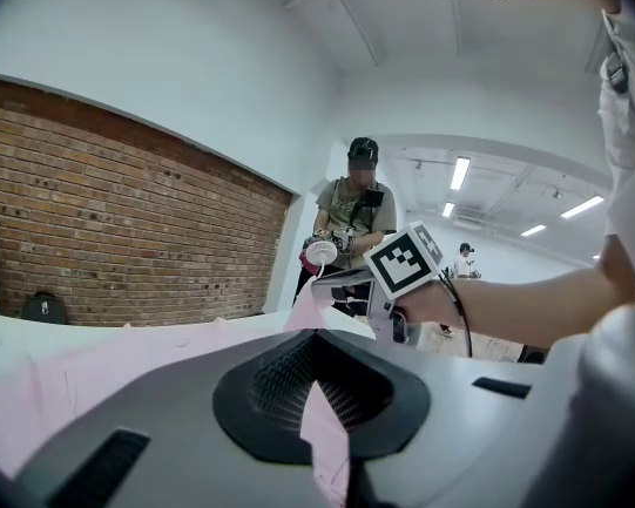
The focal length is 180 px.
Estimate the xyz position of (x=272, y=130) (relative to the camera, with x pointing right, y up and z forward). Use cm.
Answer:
(-35.5, 98.8, 121.1)

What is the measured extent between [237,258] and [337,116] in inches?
71.41

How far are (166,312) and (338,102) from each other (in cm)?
263.5

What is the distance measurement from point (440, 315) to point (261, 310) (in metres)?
1.899

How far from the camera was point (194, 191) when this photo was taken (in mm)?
1015

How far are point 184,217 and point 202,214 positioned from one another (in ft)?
0.425

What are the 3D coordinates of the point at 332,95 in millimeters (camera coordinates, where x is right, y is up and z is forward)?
(187, 1806, 1591)

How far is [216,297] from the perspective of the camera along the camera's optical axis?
136.9cm

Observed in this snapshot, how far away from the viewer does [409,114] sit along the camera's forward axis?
123.0 cm

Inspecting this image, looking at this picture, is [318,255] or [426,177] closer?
[318,255]

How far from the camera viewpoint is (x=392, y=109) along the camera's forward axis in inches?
51.44

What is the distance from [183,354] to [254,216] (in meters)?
1.355

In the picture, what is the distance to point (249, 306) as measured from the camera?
1.697 m

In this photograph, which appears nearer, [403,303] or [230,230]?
[403,303]

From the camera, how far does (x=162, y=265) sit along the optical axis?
96.2 centimetres

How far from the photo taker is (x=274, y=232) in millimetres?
1719

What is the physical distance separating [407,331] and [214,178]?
1.391 meters

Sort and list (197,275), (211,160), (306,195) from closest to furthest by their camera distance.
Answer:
(211,160), (197,275), (306,195)

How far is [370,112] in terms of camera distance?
4.685 ft

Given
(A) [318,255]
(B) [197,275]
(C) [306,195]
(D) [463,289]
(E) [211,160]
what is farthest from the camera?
(C) [306,195]

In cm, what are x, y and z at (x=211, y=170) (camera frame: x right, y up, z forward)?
(-74.9, 58.7, 106.4)

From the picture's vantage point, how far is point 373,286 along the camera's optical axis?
0.717 ft
